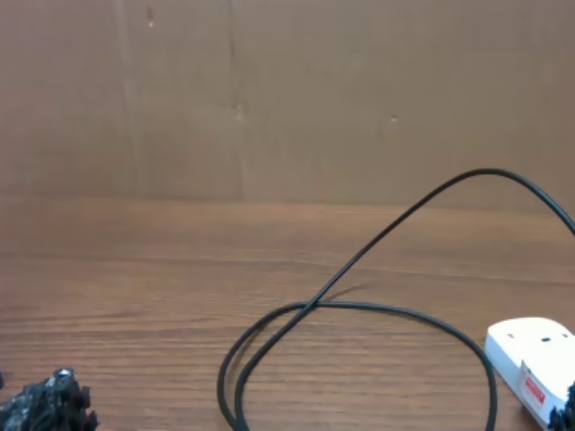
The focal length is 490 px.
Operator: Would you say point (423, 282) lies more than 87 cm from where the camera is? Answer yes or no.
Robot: No
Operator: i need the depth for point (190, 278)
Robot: Depth: 48.6 cm.
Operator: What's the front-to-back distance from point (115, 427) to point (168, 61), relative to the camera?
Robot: Looks like 28.2 cm.
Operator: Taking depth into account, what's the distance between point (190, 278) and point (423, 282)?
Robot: It's about 22.8 cm.
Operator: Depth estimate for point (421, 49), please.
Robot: About 54.5 cm from the camera.
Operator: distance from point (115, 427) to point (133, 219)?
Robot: Around 32.8 cm.
